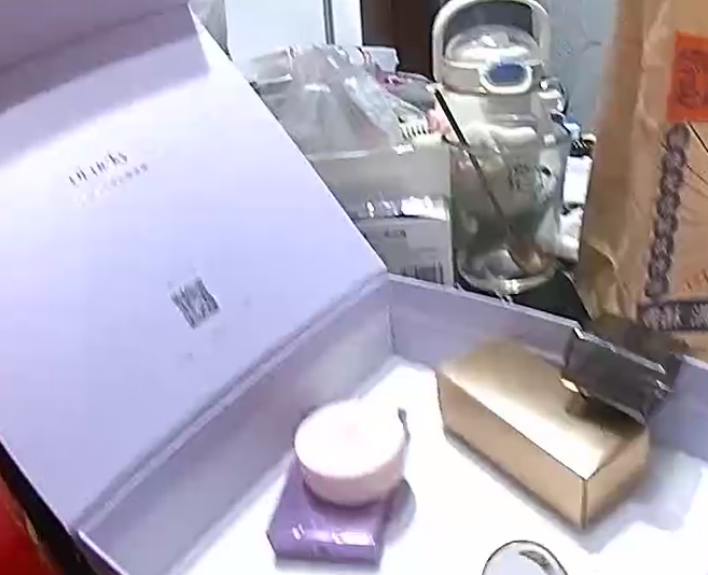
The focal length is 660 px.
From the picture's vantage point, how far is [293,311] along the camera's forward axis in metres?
0.340

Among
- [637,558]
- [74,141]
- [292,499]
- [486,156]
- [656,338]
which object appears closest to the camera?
[637,558]

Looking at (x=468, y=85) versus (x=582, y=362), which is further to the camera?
(x=468, y=85)

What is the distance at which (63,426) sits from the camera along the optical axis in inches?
10.22

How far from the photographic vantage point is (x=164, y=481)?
27.6cm

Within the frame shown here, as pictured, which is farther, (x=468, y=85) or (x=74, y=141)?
(x=468, y=85)

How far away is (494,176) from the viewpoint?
0.489m

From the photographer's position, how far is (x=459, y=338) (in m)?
0.364

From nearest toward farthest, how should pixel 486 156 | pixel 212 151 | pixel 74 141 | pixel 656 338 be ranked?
pixel 656 338 < pixel 74 141 < pixel 212 151 < pixel 486 156

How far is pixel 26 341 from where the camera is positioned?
266 mm

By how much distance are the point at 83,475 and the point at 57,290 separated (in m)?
0.083

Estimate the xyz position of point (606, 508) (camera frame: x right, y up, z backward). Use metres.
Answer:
(0.111, -0.097, -0.265)

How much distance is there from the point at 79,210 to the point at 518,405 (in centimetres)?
23.1

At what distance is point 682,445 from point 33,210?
0.340m

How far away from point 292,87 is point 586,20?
0.532 metres

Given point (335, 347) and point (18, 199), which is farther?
point (335, 347)

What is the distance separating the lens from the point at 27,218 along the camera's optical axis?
28.9 cm

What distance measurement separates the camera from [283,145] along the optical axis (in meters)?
0.381

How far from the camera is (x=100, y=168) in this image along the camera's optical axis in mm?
318

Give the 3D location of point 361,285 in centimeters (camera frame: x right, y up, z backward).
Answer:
(0.4, 0.1, -37.0)

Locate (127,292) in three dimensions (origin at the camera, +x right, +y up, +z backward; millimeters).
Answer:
(-106, 2, -299)

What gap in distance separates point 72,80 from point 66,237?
9.8 cm

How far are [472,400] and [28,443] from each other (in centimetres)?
20.2
